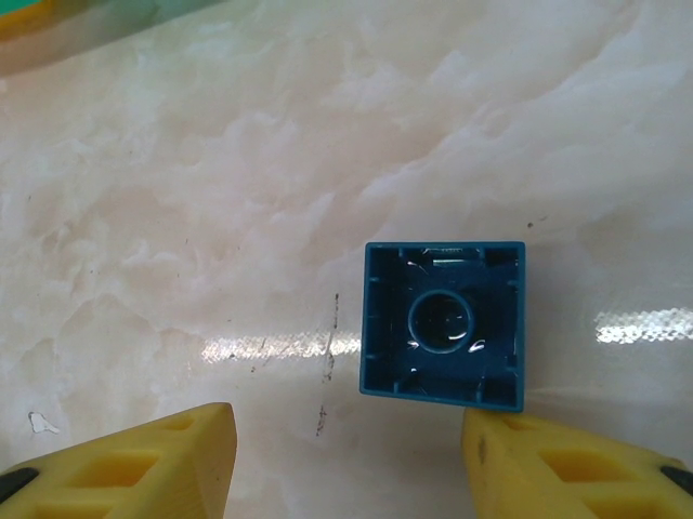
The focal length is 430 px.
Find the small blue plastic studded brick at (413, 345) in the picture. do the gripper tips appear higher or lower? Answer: In the picture, the gripper tips appear lower than the small blue plastic studded brick at (413, 345).
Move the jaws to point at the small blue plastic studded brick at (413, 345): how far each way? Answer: Approximately 0.015 m right and 0.014 m up.
